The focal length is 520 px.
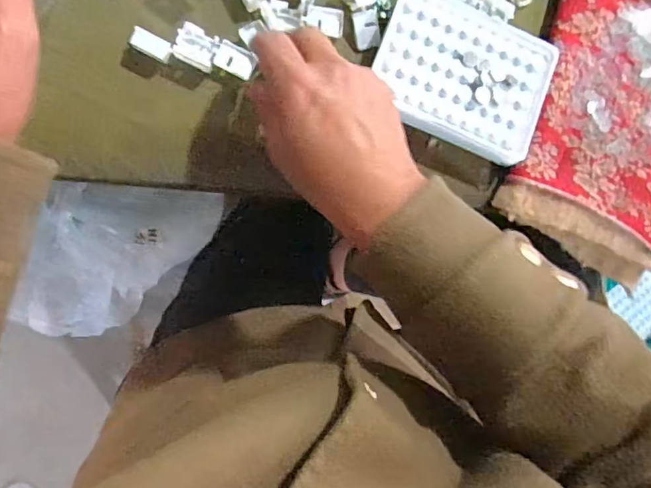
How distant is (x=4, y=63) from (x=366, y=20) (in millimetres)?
247

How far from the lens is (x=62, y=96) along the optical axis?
339mm

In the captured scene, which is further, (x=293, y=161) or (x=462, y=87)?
(x=462, y=87)

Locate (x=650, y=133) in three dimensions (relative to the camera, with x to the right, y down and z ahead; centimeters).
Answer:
(25.9, -8.9, 41.1)

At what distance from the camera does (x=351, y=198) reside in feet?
0.907

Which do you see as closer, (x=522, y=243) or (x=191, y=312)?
(x=522, y=243)

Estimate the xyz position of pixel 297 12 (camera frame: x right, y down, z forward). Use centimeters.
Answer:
(-2.0, -17.0, 36.9)

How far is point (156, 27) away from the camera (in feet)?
1.172

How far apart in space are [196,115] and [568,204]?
0.919 ft

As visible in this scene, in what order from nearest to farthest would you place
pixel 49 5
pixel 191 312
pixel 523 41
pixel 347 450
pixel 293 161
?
1. pixel 347 450
2. pixel 293 161
3. pixel 49 5
4. pixel 523 41
5. pixel 191 312

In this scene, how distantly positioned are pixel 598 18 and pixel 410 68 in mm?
167

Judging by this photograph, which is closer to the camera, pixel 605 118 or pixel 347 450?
pixel 347 450

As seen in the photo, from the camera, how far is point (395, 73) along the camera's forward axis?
36.7 cm

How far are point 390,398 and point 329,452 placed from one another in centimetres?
6.8

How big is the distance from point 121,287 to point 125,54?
54.1 cm

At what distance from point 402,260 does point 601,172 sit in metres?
0.230

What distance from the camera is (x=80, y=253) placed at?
0.737 m

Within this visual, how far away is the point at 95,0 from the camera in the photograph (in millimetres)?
344

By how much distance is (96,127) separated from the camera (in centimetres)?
34.6

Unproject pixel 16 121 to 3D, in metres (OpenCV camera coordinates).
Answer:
(-0.141, -0.056, 0.233)

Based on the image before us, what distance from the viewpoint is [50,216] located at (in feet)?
2.282

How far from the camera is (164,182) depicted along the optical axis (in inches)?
14.05

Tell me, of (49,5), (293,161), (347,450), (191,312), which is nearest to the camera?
(347,450)
